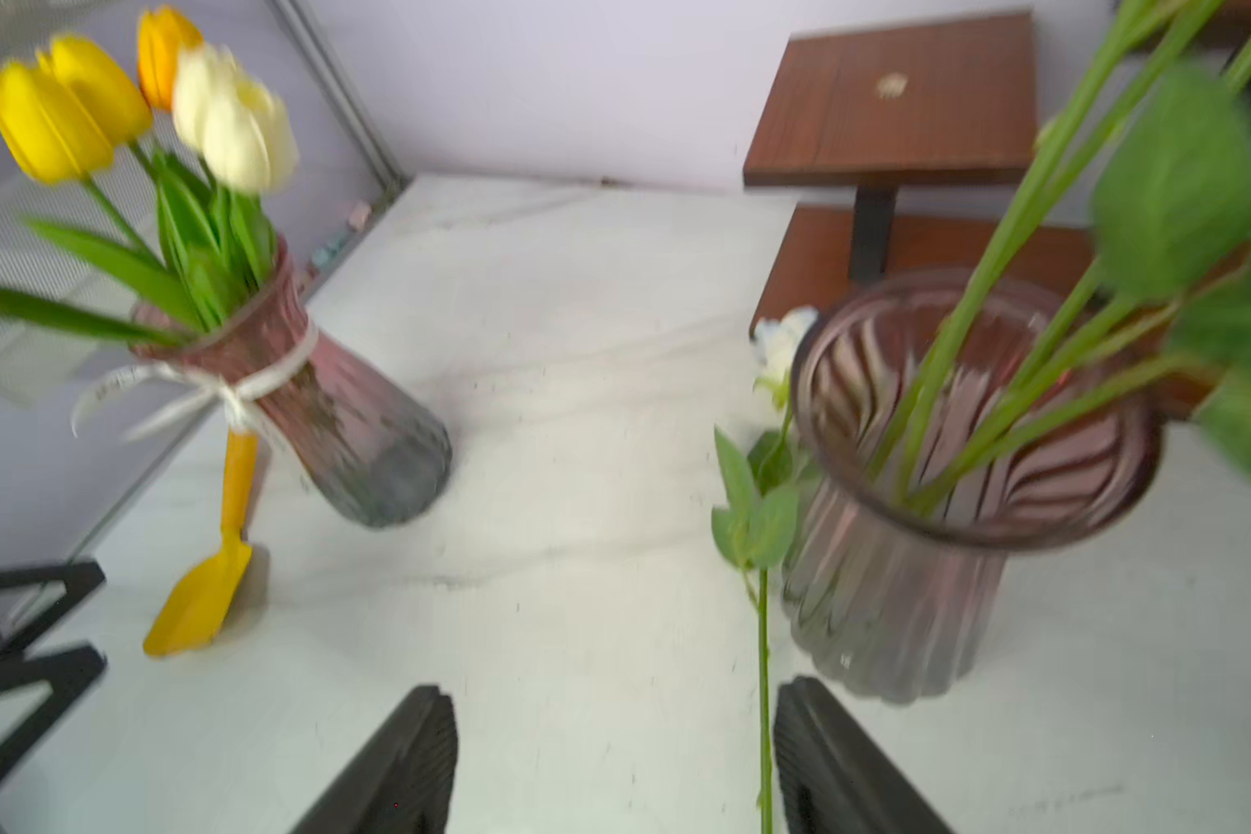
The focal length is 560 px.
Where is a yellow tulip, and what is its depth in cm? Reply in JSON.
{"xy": [170, 35], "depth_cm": 26.9}
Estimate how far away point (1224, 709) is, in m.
0.27
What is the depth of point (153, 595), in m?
0.48
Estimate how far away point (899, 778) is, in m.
0.07
